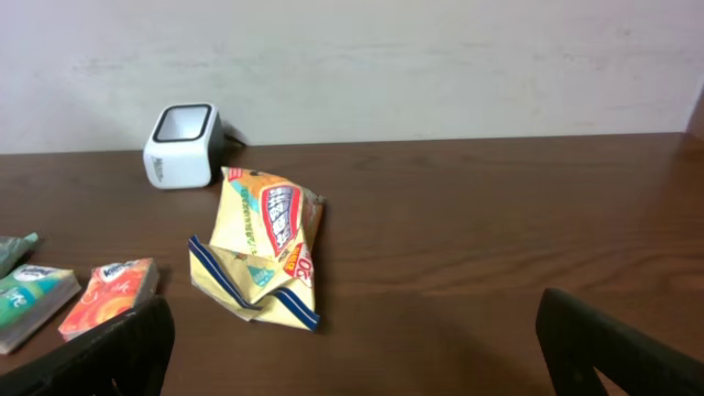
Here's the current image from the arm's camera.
### Looking through the wrist camera, on which side of the gripper would you not find the teal packet at pixel <20, 248>: left or right?
right

### Is the gripper's horizontal pixel coordinate smaller or larger than the teal packet at pixel <20, 248>'s, when x is measured from the left edge of the camera image?
larger

